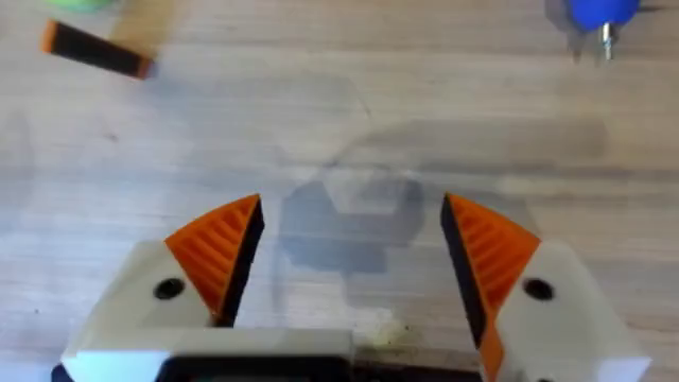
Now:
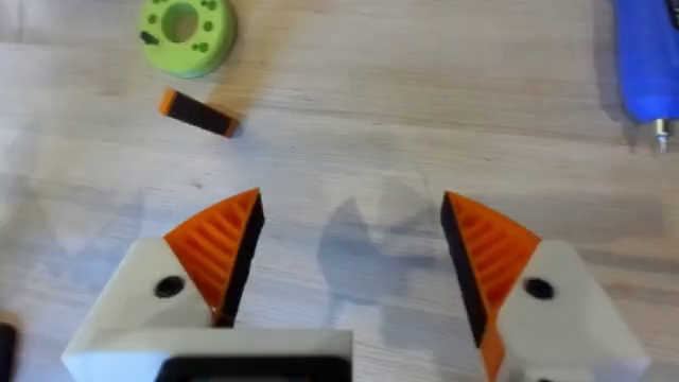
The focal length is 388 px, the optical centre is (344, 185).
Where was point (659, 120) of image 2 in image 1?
[605, 25]
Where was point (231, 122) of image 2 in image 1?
[143, 61]
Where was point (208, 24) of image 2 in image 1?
out of view
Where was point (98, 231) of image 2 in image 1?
[2, 203]
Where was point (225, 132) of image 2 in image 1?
[136, 72]
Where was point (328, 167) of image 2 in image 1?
[262, 105]
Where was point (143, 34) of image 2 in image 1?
out of view
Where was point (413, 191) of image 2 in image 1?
[357, 124]
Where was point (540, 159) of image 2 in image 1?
[487, 78]
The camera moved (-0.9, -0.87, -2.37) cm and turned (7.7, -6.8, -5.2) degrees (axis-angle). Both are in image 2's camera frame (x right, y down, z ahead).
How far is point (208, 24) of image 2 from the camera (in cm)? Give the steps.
Same point in image 1: out of view, so can't triangulate
Depth by eye ~ 34.5 cm
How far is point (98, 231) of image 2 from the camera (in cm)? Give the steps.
Same point in image 1: (2, 203)
Lens distortion: small
Without the rotation = (2, 203) rotated by (-7.7, 6.8, 5.2) degrees = (71, 225)
Disparity in x = 71 - 98 = -27 px
Pixels from centre = 71 - 344 = -273 px
Depth = (focal length * move right - pixels from centre * move ahead) / disparity = (388 * (-0.9) - (-273) * (-2.37)) / (-27) = (-349.2 - 647.01) / (-27) = -996.21 / (-27) = 36.9 cm
